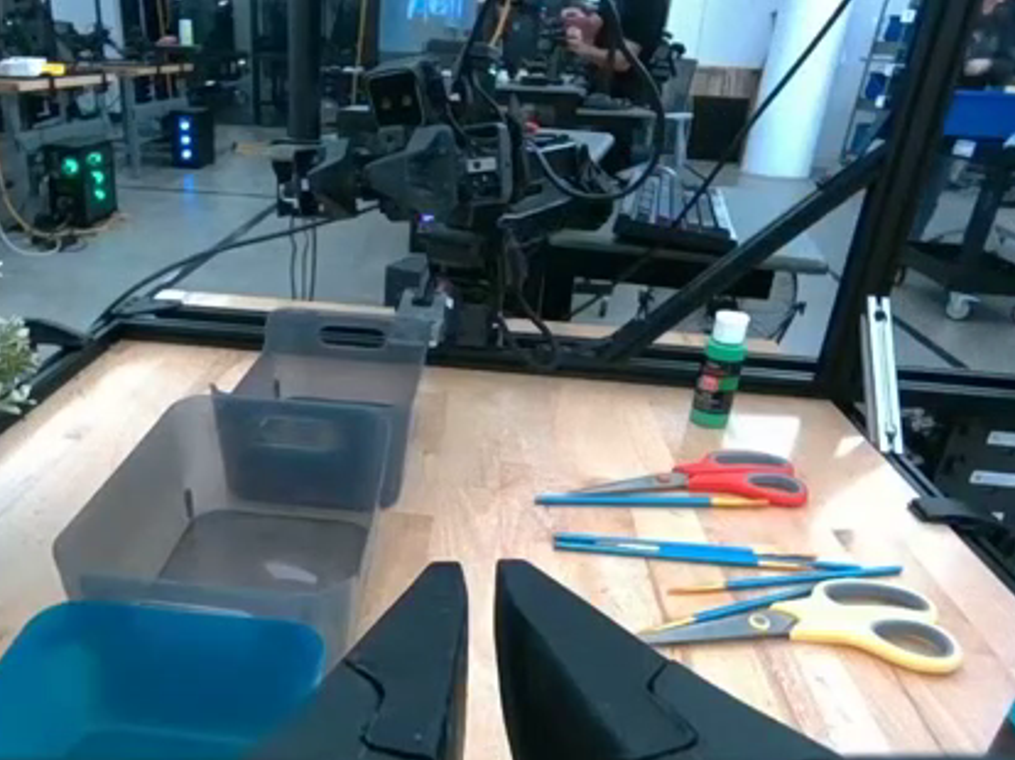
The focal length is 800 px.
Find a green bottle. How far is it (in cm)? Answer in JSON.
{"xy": [724, 351], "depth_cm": 66.5}
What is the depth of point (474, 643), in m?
0.43
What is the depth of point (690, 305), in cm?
76.5
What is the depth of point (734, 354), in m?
0.67
